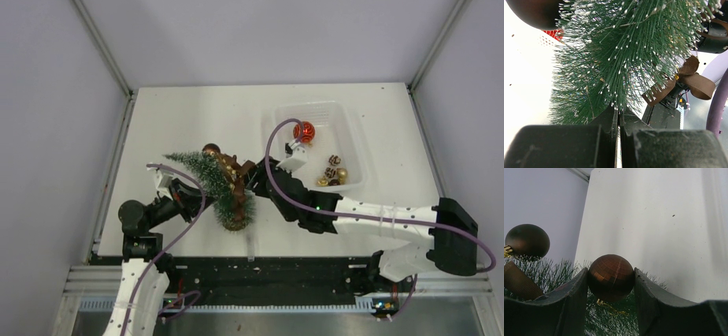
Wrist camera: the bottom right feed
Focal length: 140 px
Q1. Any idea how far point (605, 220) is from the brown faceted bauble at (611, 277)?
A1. approximately 451mm

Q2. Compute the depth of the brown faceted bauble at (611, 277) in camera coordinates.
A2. approximately 122mm

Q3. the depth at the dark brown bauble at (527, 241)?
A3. approximately 143mm

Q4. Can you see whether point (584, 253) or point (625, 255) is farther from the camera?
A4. point (584, 253)

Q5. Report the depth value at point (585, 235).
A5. approximately 626mm

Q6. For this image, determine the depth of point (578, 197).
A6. approximately 752mm

